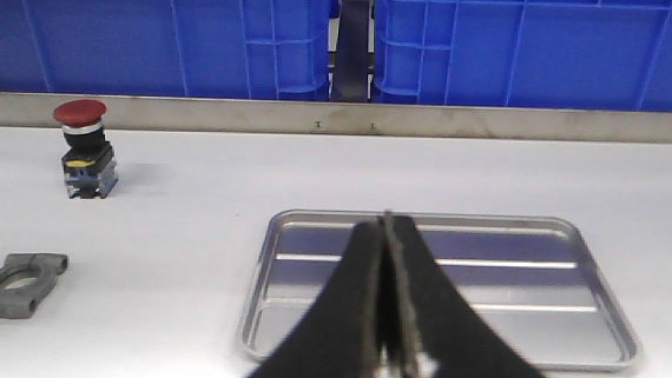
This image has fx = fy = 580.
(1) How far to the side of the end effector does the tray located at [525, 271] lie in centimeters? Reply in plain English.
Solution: About 10.3 cm to the right, I think.
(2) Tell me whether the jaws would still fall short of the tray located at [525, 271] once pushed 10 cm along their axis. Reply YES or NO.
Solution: YES
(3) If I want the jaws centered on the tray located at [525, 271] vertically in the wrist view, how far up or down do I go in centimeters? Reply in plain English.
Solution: Move 18.6 cm down.
